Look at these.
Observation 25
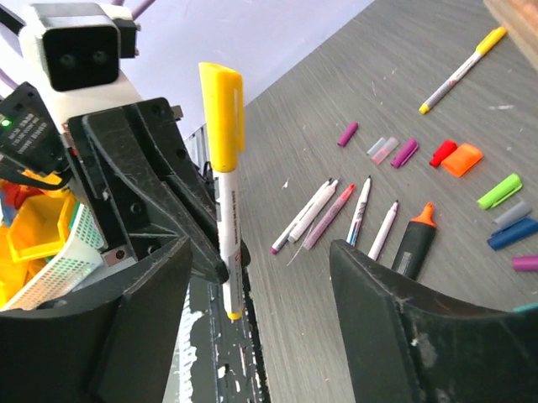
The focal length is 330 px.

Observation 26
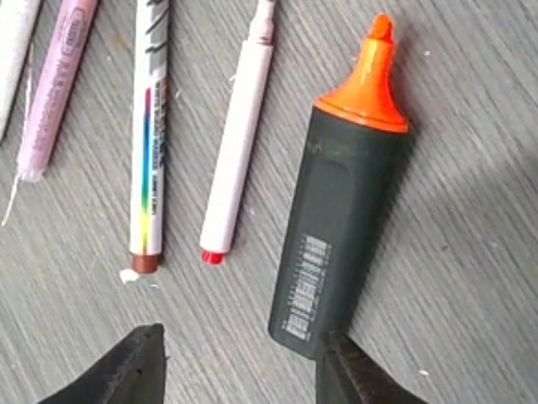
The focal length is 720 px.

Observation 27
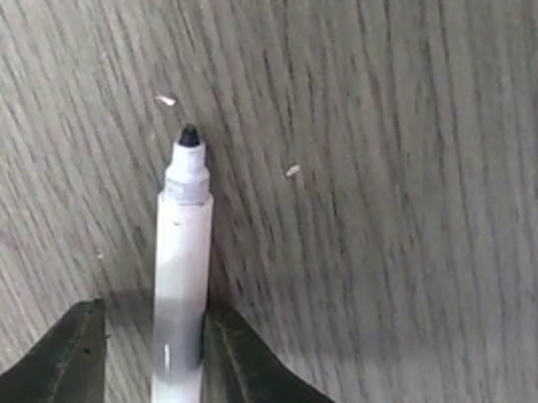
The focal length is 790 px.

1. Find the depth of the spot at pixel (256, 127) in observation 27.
approx. 12.8 cm
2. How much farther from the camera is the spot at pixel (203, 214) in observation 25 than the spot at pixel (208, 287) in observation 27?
3.9 cm
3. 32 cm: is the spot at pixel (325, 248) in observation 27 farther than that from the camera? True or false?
false
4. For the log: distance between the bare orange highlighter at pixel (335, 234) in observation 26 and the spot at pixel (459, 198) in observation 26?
approx. 3.5 cm
